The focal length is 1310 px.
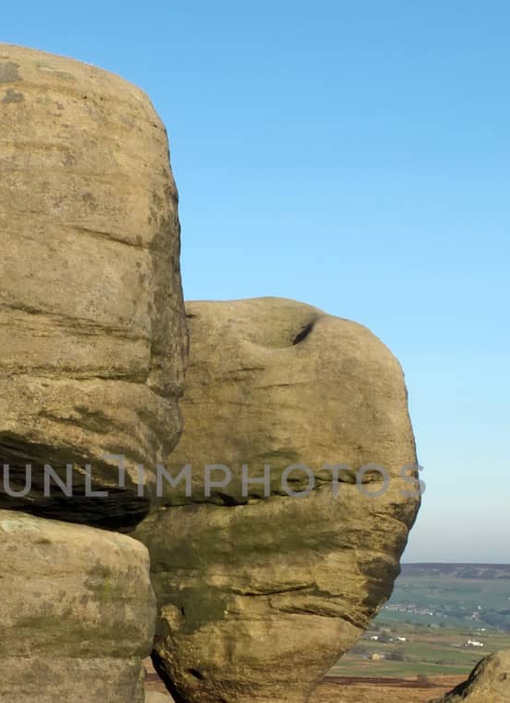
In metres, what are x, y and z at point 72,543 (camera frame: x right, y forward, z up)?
(-1.60, 11.25, -1.68)

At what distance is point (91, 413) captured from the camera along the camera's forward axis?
37.2 feet

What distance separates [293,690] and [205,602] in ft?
5.31

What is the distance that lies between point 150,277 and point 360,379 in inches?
214

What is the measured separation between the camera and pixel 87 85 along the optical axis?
12.1 meters

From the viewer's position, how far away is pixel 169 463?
17.3 m

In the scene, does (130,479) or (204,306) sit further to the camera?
(204,306)

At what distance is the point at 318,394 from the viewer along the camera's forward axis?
55.3 ft

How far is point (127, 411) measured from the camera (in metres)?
11.6

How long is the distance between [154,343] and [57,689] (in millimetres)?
3265

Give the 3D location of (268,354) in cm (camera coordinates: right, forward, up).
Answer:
(17, 1717, -4)

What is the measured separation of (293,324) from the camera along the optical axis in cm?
1796

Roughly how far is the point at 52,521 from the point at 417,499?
262 inches

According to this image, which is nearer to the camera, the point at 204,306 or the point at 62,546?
the point at 62,546

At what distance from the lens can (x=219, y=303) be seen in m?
17.9

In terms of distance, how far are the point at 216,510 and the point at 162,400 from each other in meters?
4.84

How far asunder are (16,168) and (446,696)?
9.59 m

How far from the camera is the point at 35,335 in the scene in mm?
11101

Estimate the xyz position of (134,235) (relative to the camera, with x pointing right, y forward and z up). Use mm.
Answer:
(-1086, 11849, 1038)

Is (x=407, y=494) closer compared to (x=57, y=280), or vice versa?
(x=57, y=280)

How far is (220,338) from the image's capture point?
56.8ft
